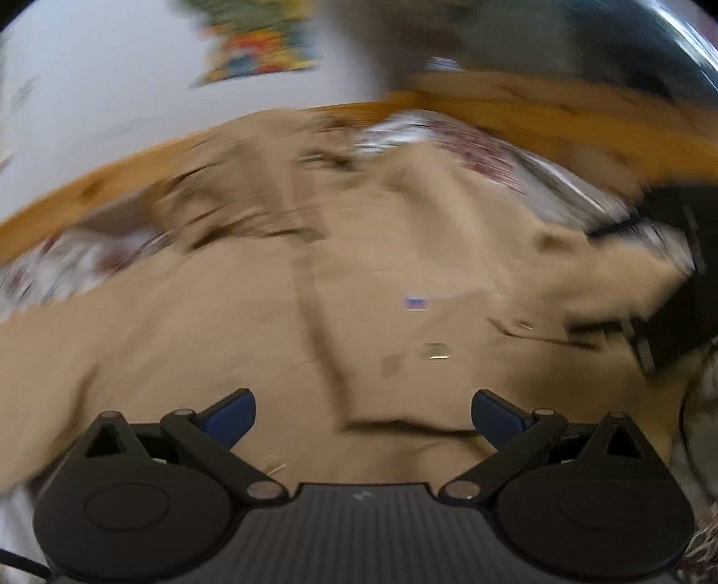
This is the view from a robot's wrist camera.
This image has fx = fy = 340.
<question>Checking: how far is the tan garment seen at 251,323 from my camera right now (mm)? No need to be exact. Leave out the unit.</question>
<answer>297</answer>
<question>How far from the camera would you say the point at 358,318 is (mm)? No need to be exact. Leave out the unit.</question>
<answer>291</answer>
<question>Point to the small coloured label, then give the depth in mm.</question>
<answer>416,303, 306 millimeters</answer>
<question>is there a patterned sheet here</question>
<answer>Yes</answer>
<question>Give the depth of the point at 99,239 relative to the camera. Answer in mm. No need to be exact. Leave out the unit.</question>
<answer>405</answer>
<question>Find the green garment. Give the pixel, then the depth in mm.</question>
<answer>Not in view</answer>
